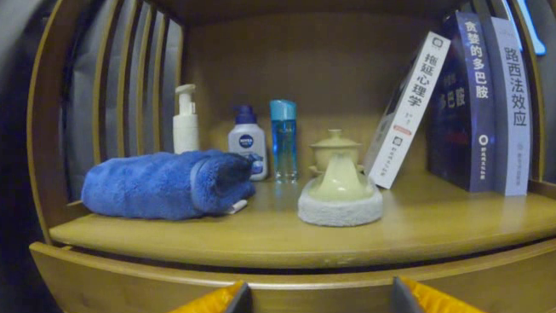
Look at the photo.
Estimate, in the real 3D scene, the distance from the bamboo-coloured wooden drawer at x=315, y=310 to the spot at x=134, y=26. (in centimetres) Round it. 46 centimetres
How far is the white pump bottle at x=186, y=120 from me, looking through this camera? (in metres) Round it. 0.44 metres
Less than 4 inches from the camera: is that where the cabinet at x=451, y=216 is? no
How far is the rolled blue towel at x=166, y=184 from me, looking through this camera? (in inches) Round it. 9 inches
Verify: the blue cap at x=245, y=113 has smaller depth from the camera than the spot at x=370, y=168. no
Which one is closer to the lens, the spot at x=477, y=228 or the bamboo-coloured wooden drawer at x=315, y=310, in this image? the bamboo-coloured wooden drawer at x=315, y=310
